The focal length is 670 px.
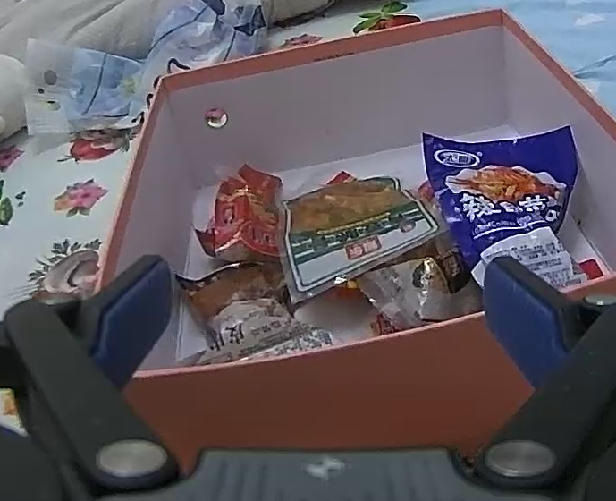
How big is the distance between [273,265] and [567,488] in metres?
0.391

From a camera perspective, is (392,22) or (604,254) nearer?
(604,254)

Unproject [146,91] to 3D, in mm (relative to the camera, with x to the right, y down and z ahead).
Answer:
(-178, -169, 696)

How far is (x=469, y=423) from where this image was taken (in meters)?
0.309

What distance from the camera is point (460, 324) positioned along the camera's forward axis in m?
0.264

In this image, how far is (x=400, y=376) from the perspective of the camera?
28.2cm

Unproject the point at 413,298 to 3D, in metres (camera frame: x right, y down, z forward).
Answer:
(0.061, 0.029, 0.388)

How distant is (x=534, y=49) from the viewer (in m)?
0.463

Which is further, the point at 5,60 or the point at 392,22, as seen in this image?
the point at 392,22

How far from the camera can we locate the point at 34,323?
86 mm

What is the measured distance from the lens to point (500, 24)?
1.727 feet

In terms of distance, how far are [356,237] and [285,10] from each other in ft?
1.662

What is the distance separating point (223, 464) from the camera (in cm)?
6.1

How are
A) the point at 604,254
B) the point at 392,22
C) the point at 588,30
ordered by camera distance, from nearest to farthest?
the point at 604,254
the point at 588,30
the point at 392,22

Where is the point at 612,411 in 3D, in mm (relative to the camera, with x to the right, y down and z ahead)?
(36, 21, 72)

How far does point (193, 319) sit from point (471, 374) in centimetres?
22.9

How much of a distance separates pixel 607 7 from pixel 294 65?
17.49 inches

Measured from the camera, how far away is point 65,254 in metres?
0.567

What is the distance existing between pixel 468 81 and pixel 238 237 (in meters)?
0.259

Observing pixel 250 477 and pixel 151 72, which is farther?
pixel 151 72

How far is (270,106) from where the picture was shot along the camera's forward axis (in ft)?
1.848

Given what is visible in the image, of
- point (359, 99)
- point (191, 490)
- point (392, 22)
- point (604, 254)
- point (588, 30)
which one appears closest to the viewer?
point (191, 490)

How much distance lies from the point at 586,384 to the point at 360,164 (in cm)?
52.2
